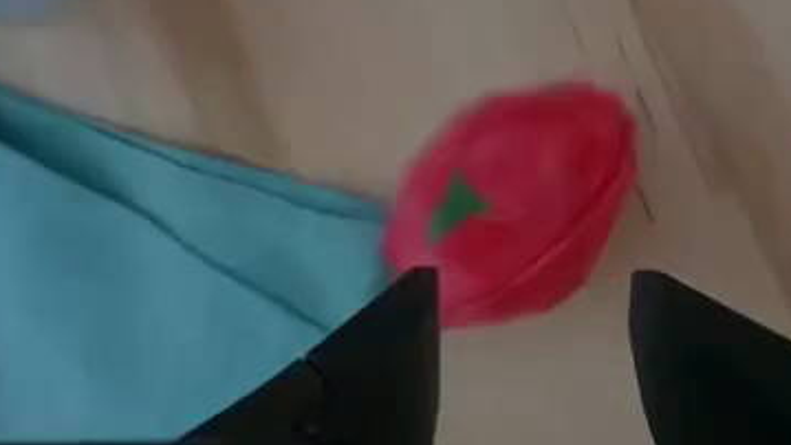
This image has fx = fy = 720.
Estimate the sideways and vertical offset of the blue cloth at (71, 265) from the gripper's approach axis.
left: 5.6 inches and down: 2.0 inches
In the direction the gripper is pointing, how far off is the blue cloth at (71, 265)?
around 4.5 inches
